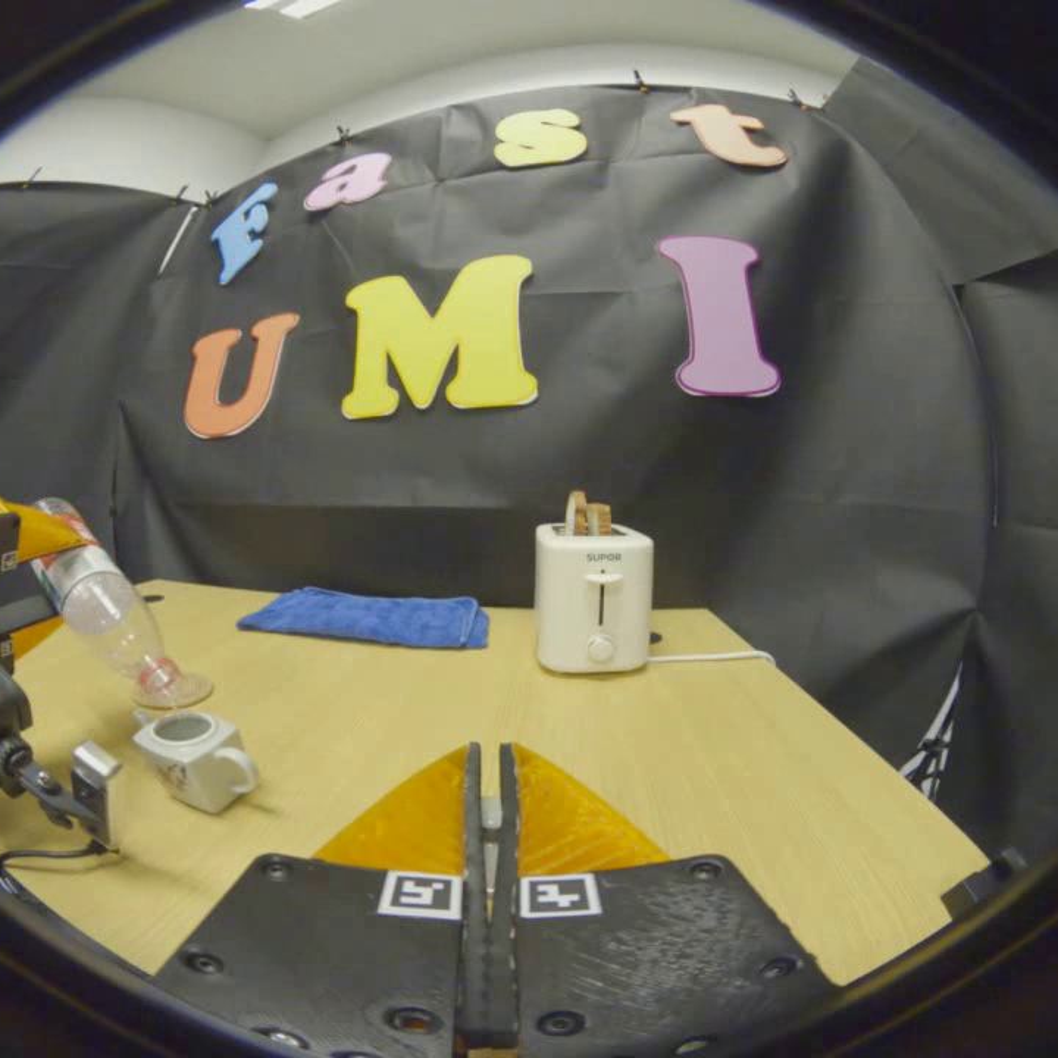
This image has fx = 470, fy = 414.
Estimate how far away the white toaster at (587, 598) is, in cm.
49.9
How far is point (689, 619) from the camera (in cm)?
66.1
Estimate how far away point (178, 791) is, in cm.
20.2
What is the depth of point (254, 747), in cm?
30.8
